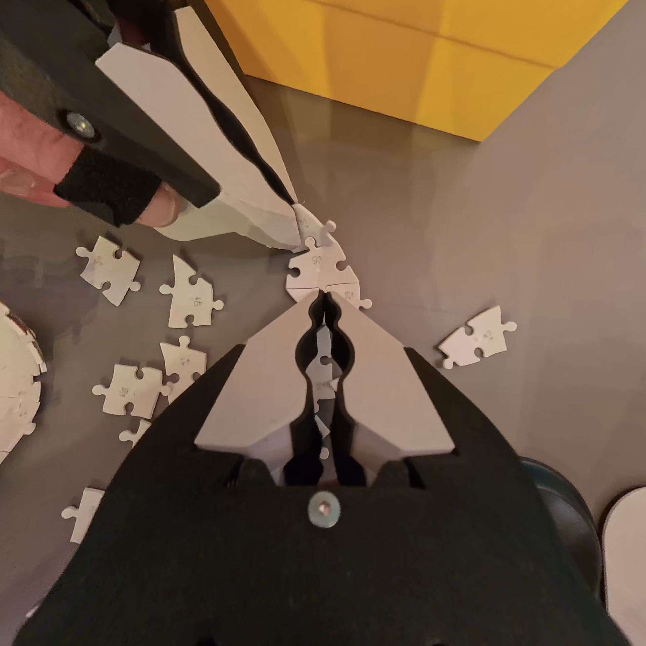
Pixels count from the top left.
Taking point (74, 7) as the reference, point (329, 163) is farther away by 93mm.
The camera sees point (9, 529) at a depth of 147mm.
For point (159, 307) versus point (442, 411), the deeper object is point (159, 307).
Point (49, 567) sits 146mm from the camera.
In camera coordinates, point (53, 124) has a depth of 68mm.
As the crow flies, point (53, 124) to point (9, 529) is 208mm.
